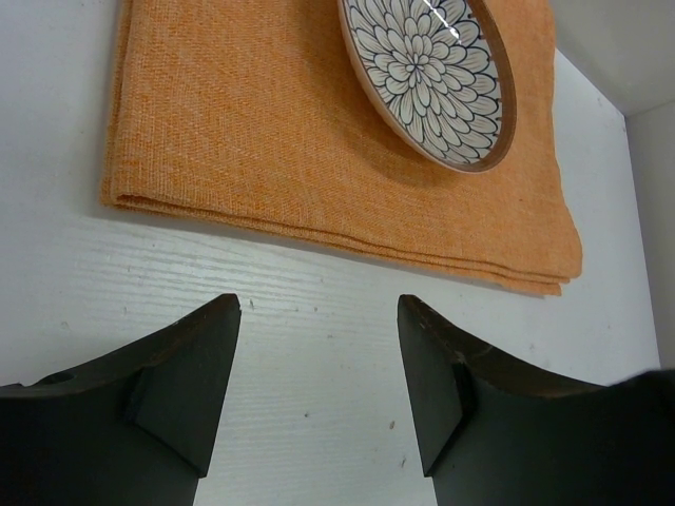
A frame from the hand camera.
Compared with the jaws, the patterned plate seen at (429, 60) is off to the right.
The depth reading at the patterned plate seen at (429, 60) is fourteen inches.
